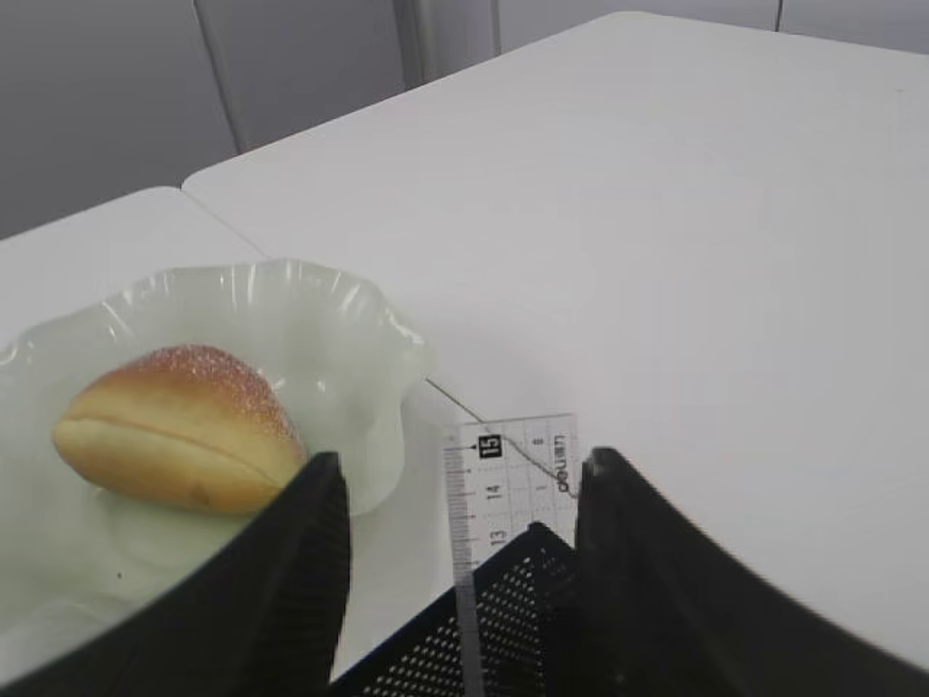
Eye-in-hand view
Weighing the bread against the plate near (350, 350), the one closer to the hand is the bread.
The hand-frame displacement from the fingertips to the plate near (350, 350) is 0.052 m left, 0.090 m down and 0.225 m forward.
